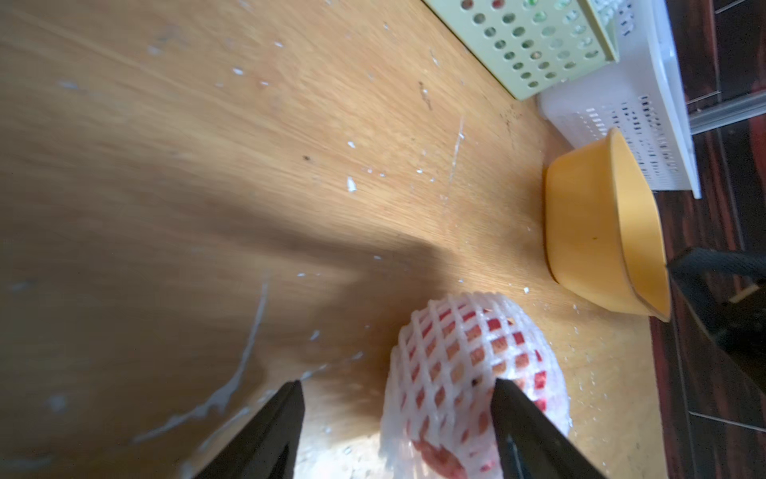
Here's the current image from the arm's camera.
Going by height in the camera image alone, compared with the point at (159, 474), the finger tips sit higher.
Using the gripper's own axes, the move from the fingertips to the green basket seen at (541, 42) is 113 mm right, 123 mm up and 184 mm forward.
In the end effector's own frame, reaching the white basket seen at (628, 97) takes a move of 213 mm right, 89 mm up and 209 mm forward.
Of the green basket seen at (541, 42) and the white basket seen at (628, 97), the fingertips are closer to the green basket.
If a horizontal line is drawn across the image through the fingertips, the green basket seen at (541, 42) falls above it.
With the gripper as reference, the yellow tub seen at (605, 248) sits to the right.
